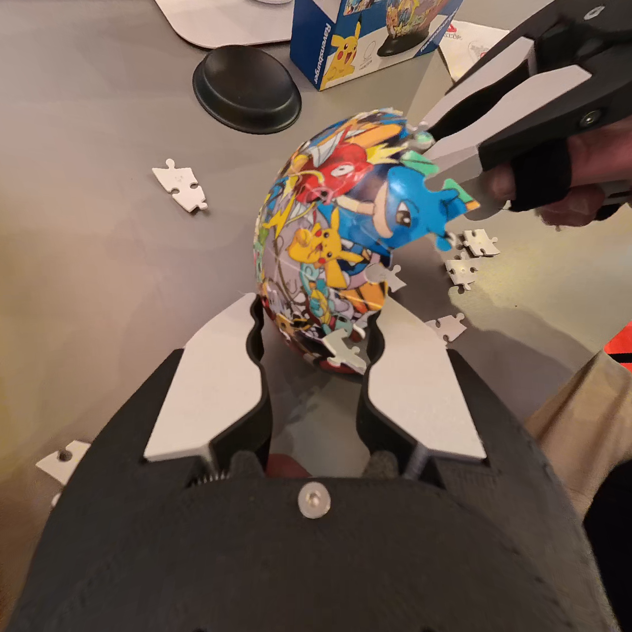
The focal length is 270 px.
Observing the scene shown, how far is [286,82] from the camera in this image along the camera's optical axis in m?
0.230

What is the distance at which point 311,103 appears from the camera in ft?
0.811

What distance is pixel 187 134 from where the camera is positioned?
0.676 feet

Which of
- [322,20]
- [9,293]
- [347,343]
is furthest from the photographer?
[322,20]

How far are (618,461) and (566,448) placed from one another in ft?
0.126

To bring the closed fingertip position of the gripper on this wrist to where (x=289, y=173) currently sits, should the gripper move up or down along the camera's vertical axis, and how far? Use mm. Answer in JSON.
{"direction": "up", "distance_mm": 41}

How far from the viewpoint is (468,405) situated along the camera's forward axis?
71 mm

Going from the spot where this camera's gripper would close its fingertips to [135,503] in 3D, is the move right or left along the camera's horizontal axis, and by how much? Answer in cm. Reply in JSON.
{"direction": "left", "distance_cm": 3.6}

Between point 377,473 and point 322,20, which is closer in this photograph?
point 377,473

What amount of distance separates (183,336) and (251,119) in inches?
7.19

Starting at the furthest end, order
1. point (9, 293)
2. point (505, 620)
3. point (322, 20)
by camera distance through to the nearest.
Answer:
1. point (322, 20)
2. point (9, 293)
3. point (505, 620)

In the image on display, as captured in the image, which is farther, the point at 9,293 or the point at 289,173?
the point at 9,293

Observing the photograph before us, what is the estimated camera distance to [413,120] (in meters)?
0.275

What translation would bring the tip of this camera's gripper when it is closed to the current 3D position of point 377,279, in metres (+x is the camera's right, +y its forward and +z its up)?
(0.017, -0.067, 0.000)

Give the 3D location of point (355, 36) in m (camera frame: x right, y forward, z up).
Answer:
(0.034, 0.228, 0.240)

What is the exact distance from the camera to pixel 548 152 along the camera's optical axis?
12.3 centimetres

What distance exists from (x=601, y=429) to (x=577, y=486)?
0.068 meters

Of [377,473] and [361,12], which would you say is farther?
[361,12]

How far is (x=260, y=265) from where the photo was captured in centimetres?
10.3

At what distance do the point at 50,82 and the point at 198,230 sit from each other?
152 mm

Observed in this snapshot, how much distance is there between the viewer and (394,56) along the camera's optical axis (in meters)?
0.282

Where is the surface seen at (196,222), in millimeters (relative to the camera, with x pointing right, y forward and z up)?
(-85, 188, 66)

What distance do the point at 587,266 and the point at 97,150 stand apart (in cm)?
44.9

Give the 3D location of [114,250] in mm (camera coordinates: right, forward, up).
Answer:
(-129, 169, 42)

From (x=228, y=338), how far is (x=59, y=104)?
236 mm

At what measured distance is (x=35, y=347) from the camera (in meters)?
0.145

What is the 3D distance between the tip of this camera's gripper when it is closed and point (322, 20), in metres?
0.237
